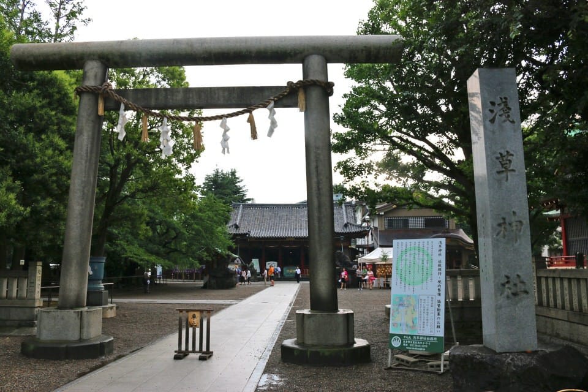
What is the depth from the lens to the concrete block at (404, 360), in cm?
694.5
